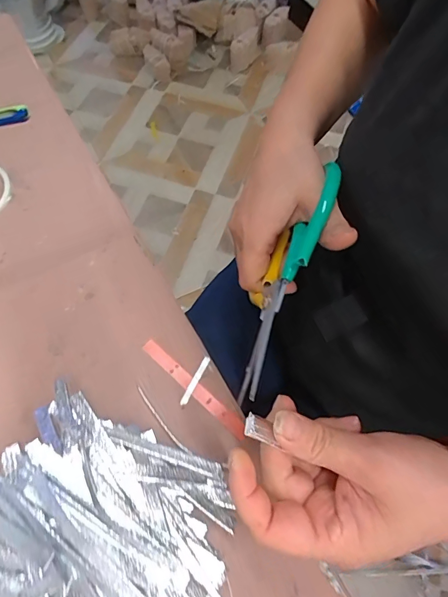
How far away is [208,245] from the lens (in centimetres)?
120.6

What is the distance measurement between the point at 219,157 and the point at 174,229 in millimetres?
350

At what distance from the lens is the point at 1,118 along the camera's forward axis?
0.43m

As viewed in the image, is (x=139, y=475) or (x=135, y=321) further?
(x=135, y=321)

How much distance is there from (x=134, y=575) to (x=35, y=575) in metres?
0.06

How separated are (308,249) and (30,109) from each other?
388mm

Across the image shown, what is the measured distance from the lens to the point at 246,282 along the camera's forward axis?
30.2 cm

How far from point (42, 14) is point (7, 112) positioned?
1543 mm

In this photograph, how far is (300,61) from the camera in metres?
0.33

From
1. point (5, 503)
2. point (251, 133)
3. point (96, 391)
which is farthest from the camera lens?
point (251, 133)

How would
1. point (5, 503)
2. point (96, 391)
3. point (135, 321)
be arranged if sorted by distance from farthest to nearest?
point (135, 321), point (96, 391), point (5, 503)

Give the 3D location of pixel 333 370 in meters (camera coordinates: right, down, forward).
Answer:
(0.099, 0.065, 0.366)

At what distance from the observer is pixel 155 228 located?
123.6 cm

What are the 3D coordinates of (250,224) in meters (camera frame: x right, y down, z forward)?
(0.019, -0.056, 0.293)

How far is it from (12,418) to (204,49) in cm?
173.9

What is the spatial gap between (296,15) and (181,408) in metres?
1.87

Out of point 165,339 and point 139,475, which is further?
point 165,339

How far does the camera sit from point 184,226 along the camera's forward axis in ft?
4.14

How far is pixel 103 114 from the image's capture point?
148.6 centimetres

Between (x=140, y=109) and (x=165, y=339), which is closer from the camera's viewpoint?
(x=165, y=339)

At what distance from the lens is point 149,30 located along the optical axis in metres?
1.56

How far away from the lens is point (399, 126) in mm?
236

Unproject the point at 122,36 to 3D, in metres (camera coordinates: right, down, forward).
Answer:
(-0.433, -1.116, 1.601)
